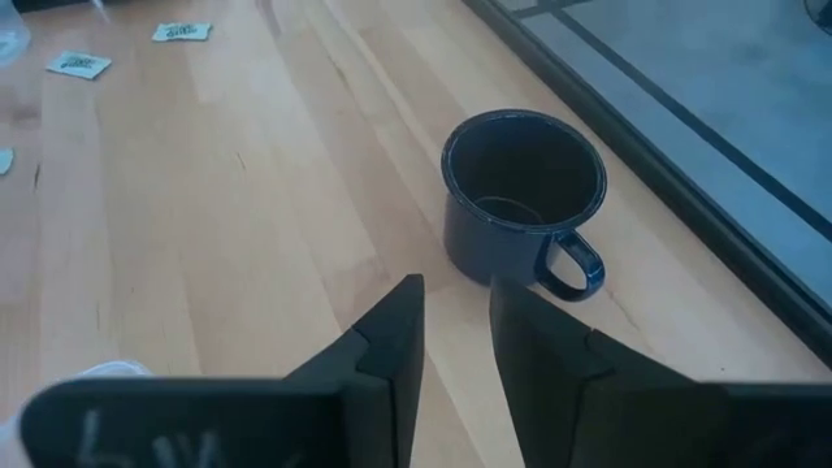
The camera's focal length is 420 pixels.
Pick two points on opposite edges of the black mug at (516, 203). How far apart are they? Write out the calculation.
Physical size: about 9.1 cm
Edge pixels: (447, 202), (598, 206)
Apparent size = sqrt((598 - 447)^2 + (206 - 202)^2) = 151 px
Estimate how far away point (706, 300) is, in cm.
31.5
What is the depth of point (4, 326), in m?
0.287
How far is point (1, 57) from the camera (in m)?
0.438
